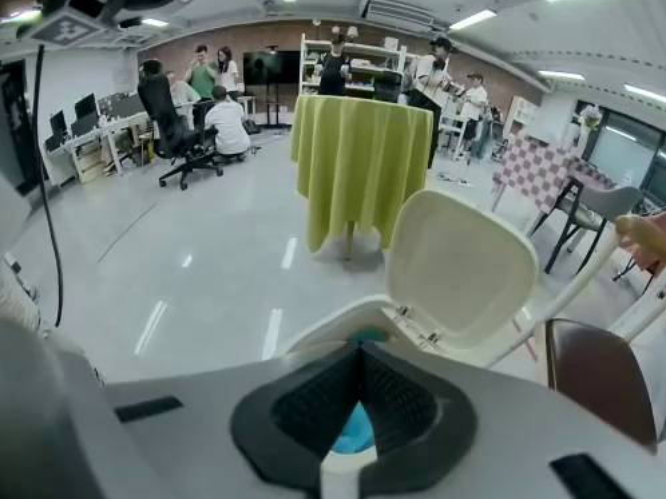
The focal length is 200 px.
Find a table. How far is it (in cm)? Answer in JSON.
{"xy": [361, 165], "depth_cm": 72.1}
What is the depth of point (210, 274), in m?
0.868
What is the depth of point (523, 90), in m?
3.684
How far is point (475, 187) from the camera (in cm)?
228.1
